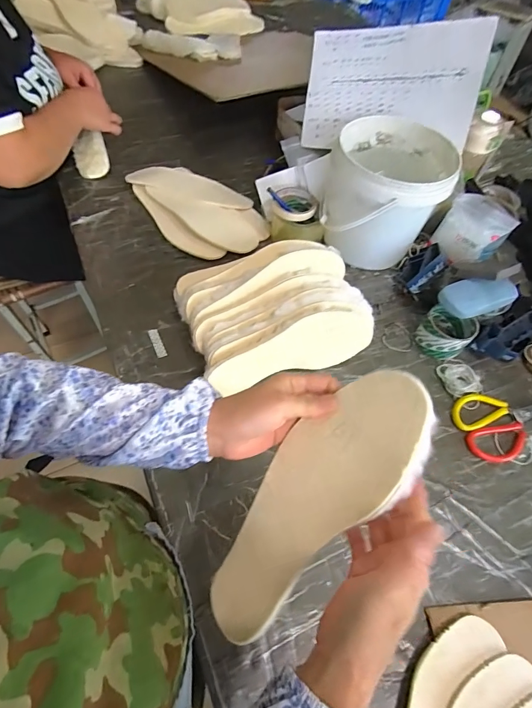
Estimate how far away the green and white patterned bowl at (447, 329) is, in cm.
64.1
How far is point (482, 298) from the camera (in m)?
0.609
